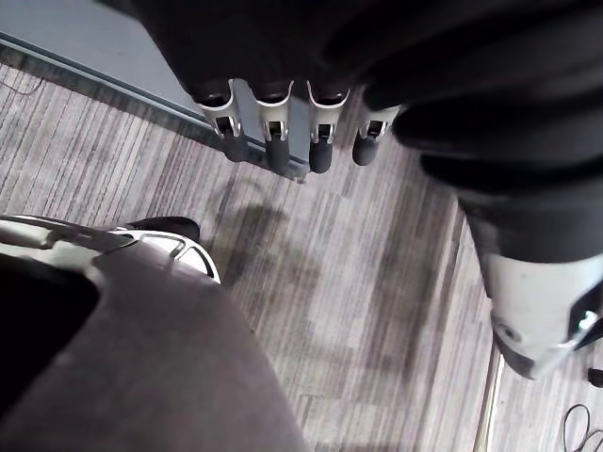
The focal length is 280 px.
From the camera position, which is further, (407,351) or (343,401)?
(407,351)

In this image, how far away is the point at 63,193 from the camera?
49.5 cm

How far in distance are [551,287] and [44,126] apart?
0.688m

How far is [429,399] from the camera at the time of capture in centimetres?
75.8

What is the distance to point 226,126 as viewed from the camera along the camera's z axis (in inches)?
5.39

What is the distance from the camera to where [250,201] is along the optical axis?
0.602m

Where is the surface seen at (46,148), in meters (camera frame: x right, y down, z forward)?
(-0.449, -0.149, 0.486)

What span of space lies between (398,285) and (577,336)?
2.125ft

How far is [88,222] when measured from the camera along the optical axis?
502 millimetres

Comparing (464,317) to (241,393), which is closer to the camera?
(241,393)

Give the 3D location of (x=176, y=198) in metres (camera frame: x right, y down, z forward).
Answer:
(-0.257, -0.072, 0.552)

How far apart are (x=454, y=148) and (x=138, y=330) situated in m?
0.132

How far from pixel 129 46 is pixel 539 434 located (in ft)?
4.630

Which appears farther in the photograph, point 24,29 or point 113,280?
point 24,29

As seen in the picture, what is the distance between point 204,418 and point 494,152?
121mm

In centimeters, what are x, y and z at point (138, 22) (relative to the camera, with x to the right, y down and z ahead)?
(-24.9, -31.0, 41.3)

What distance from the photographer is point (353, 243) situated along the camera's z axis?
2.255 ft

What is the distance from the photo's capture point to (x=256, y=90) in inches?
4.43

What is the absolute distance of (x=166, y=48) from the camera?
0.074 metres

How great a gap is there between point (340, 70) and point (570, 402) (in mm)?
1358

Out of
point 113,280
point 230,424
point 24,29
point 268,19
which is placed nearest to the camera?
point 268,19

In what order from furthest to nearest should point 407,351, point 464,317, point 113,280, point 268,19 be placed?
point 464,317
point 407,351
point 113,280
point 268,19

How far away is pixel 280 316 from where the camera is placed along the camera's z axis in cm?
62.6
